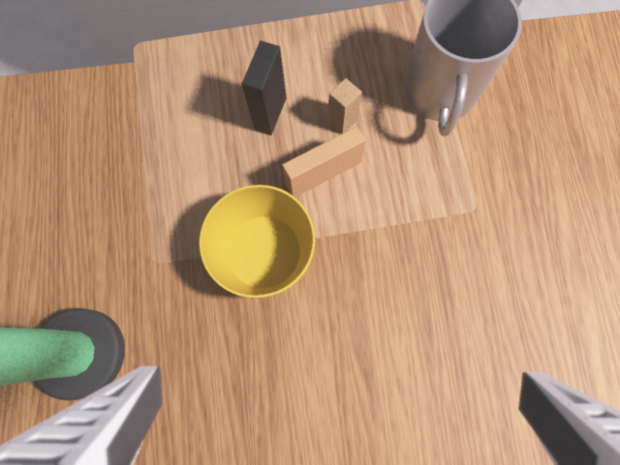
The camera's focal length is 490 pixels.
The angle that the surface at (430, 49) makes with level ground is 90°.
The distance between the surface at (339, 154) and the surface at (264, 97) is 93 millimeters.
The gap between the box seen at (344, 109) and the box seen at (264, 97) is 55 millimeters.
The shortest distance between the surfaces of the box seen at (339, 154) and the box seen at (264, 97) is 61 millimeters.
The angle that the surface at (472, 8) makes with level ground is 90°.
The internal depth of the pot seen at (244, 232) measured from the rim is 56 millimeters.
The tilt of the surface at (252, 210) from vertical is 20°.
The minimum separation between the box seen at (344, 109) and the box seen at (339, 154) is 22 millimeters.
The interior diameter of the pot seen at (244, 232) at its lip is 107 millimeters.
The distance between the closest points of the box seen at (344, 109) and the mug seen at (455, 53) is 62 millimeters.
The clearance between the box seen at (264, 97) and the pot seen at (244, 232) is 81 millimeters.
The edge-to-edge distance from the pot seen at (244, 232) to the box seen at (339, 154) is 13 millimeters.
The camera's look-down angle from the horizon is 76°.
